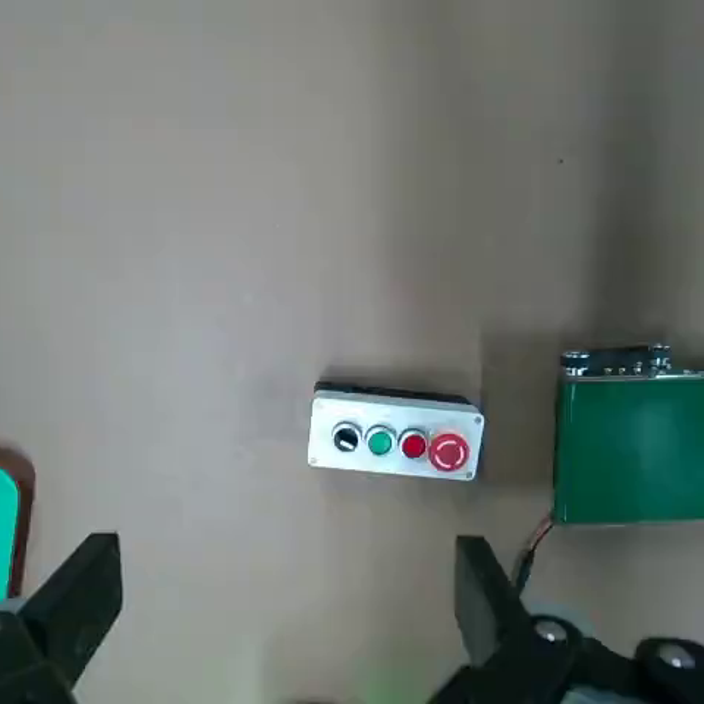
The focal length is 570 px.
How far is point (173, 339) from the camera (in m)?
0.611
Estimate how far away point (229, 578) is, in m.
0.669
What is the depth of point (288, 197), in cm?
58.1
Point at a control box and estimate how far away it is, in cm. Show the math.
Location: (396, 434)
Opposite edges: (310, 419), (483, 436)
Size in the image = √((483 − 310)² + (436 − 419)²) = 174 px
Actual size ≈ 17.2 cm
Depth = focal length × actual size / size in the image = 570 × 17.2 / 174 = 56.3 cm
